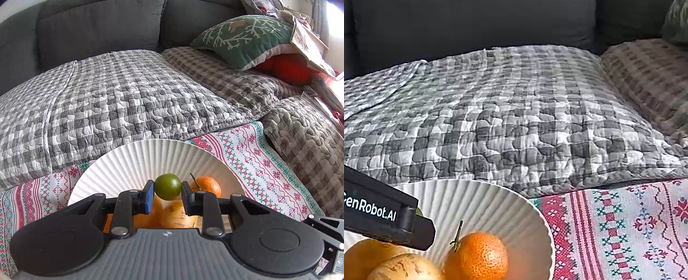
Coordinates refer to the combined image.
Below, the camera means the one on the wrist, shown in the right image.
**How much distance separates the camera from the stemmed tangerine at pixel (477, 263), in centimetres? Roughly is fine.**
20 cm.

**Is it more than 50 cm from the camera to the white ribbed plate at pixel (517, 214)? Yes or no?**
No.

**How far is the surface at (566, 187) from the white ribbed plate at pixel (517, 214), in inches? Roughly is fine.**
3 in.

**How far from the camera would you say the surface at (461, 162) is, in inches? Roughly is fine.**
14 in.

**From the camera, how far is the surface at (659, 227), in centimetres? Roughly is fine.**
27 cm.

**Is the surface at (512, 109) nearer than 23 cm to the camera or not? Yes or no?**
No.

